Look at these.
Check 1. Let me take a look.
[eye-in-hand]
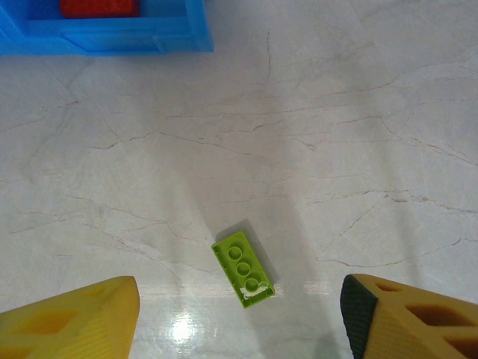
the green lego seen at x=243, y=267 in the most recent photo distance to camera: 26.5 cm
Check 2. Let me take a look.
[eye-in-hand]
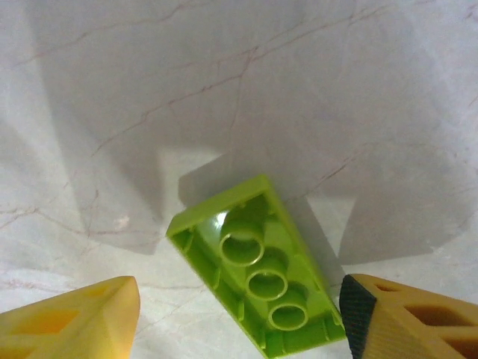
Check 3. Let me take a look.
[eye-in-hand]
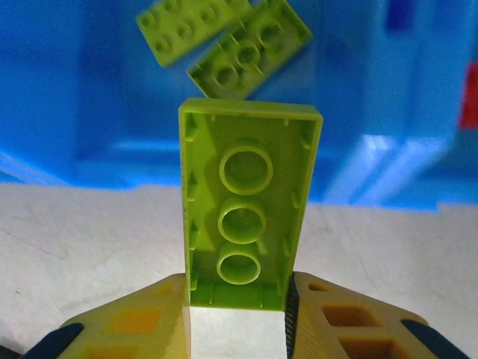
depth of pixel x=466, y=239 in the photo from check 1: 25.8 cm
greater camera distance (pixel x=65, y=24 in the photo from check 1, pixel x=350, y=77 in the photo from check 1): pixel x=350, y=77 in the photo from check 1
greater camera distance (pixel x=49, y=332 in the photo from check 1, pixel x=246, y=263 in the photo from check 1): pixel x=246, y=263 in the photo from check 1
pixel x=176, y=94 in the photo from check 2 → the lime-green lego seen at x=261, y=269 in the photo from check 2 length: 5.6 cm
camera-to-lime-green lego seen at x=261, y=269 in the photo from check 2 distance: 8.8 cm
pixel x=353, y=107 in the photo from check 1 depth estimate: 26.0 cm
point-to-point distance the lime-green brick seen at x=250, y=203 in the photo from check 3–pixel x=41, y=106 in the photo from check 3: 11.5 cm
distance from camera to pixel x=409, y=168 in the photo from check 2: 8.4 cm
